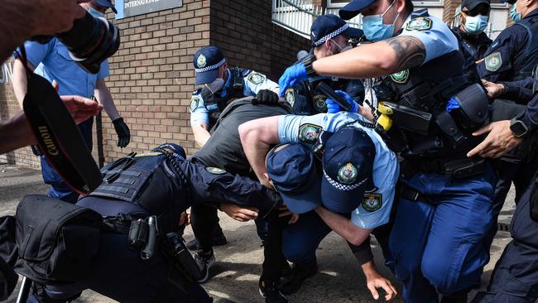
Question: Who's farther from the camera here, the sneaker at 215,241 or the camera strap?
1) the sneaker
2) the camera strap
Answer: 1)

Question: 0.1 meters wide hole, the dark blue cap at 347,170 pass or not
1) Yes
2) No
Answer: 2)

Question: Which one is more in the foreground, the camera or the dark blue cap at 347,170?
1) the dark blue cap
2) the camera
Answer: 2)

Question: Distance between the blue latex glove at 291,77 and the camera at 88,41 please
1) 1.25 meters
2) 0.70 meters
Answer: 2)

